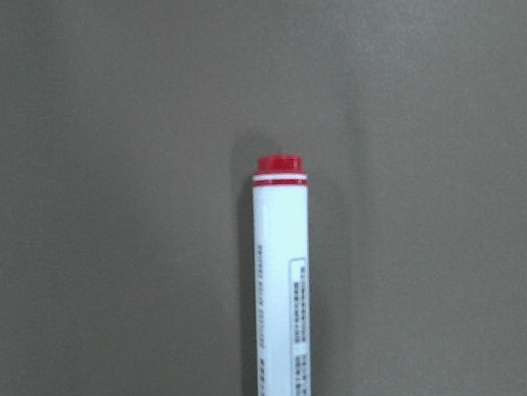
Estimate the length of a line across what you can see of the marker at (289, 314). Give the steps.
Real size ≈ 1.4 cm
Edges: (257, 314), (309, 314)
Size in pixels = 309 - 257 = 52 px
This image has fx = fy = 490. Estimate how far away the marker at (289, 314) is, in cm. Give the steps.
Distance = focal length * real size / size in pixels = 490 * 1.4 / 52 = 13.2 cm
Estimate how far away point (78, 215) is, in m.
0.148
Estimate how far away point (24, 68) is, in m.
0.146
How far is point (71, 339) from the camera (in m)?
0.150
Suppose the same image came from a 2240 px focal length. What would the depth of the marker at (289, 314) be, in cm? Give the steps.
Distance = focal length * real size / size in pixels = 2240 * 1.4 / 52 = 60.3 cm
